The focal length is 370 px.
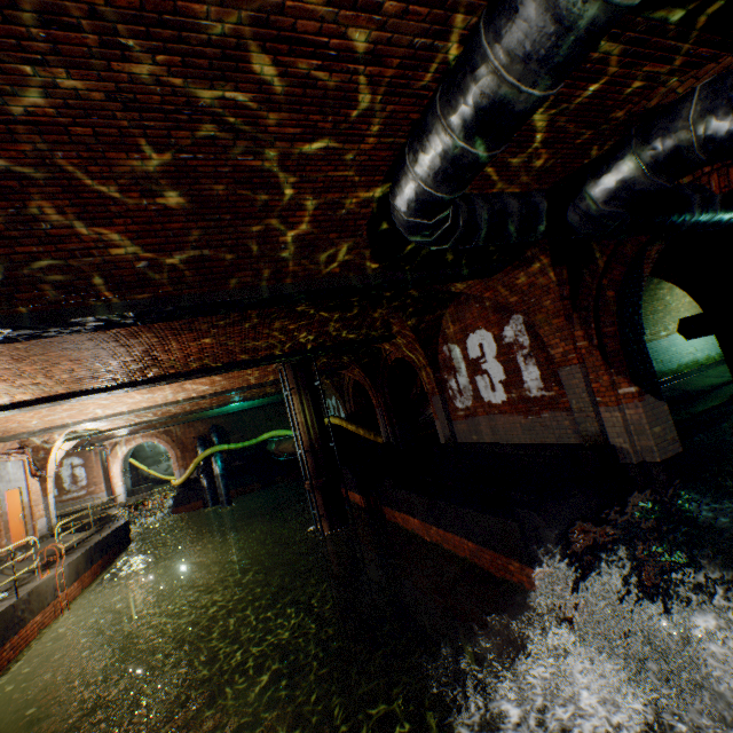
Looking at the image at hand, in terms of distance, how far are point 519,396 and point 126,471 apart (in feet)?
101

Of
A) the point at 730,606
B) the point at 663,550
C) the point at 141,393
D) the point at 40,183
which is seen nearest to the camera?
the point at 40,183

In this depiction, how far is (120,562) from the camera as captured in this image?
651 inches

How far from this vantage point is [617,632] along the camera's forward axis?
475 centimetres

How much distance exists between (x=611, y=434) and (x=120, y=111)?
789 centimetres

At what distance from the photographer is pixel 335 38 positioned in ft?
7.42

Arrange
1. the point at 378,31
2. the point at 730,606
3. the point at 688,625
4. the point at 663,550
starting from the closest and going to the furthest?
1. the point at 378,31
2. the point at 730,606
3. the point at 688,625
4. the point at 663,550

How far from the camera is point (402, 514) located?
10680 mm

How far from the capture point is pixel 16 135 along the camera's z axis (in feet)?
7.93

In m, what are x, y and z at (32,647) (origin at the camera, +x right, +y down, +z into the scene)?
(-8.27, 6.96, 9.08)

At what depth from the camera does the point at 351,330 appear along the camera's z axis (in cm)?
1005

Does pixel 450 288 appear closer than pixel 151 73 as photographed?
No

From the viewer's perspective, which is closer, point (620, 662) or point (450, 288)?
point (620, 662)

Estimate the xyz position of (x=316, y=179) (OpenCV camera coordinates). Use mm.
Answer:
(-493, -1852, 3625)

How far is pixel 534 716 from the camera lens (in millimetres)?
6766

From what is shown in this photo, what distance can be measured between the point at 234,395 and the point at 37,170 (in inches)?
635

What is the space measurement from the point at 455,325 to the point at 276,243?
273 inches

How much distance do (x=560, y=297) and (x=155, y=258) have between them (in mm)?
6393

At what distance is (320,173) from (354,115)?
0.71 metres

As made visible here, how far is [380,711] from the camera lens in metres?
9.29

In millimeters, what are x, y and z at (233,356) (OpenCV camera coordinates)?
(-3351, -244, 9203)

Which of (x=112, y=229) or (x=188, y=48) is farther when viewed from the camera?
(x=112, y=229)

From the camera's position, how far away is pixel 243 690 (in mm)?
11828
